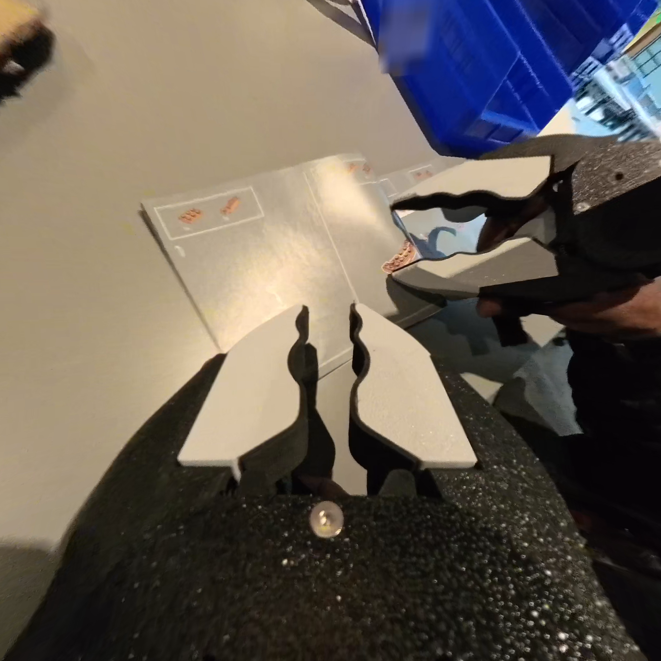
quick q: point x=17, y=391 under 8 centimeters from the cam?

No

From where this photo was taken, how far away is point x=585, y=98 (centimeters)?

Roughly 399.1 centimeters.

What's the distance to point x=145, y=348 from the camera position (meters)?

Close to 0.129 meters.

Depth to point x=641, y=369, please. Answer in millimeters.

Approximately 237 millimeters.

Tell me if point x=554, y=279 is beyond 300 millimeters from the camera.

No

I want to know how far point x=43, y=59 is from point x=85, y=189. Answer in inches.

They're about 3.2 inches apart.

